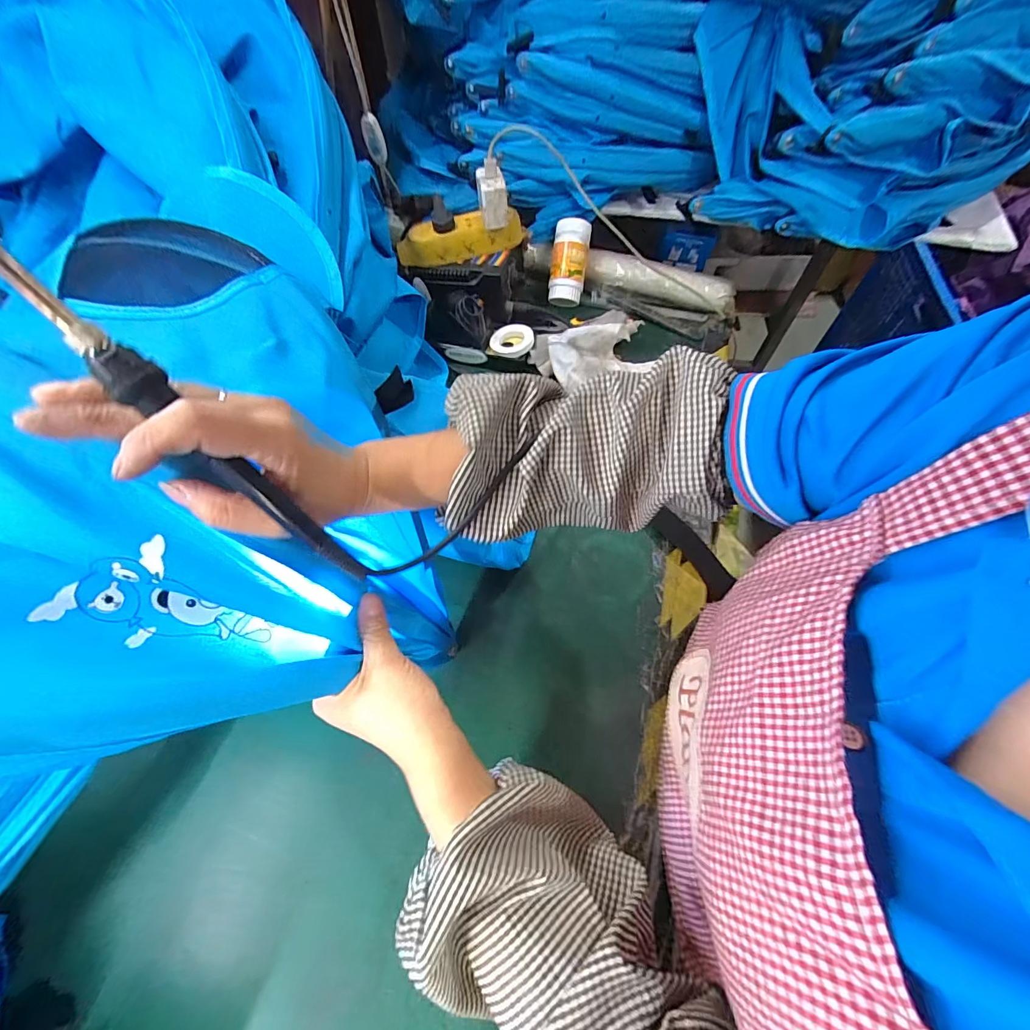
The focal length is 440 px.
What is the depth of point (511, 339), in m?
0.609
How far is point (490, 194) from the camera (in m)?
0.527
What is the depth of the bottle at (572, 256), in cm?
65.2
